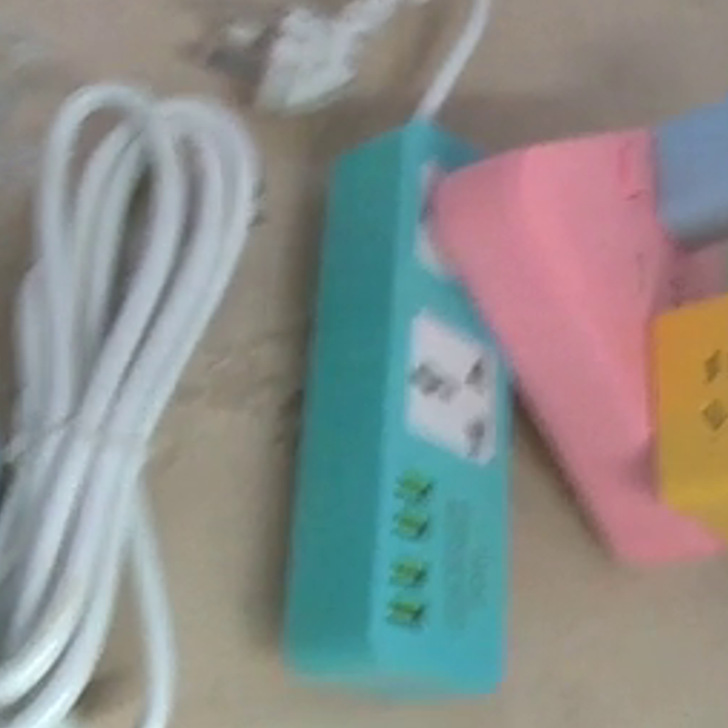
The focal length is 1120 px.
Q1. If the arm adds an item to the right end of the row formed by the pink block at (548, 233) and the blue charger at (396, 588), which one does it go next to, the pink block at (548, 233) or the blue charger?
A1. The pink block

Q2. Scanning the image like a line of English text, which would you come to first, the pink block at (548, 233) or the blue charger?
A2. The blue charger

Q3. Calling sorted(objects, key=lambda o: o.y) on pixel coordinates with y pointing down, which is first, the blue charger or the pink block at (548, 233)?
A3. The pink block

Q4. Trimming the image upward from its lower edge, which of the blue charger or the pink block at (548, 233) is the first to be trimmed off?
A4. The blue charger

